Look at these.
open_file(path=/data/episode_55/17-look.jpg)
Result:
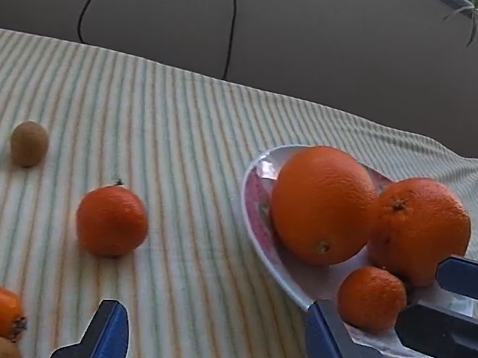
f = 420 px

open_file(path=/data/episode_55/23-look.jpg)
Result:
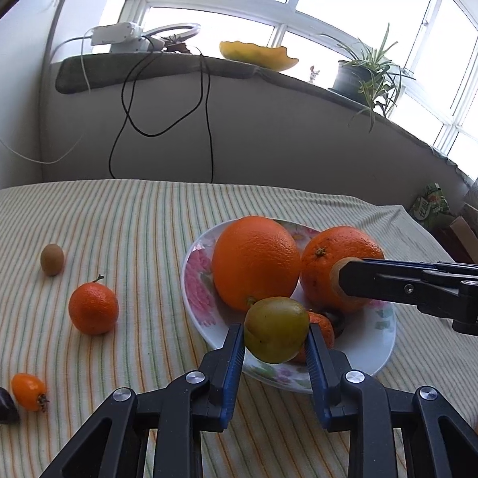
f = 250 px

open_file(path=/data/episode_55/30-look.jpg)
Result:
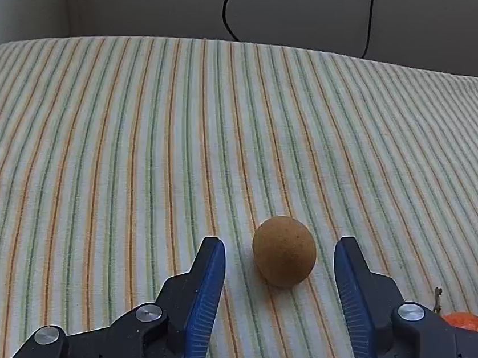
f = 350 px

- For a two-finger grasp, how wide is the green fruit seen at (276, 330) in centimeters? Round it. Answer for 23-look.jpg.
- 3cm
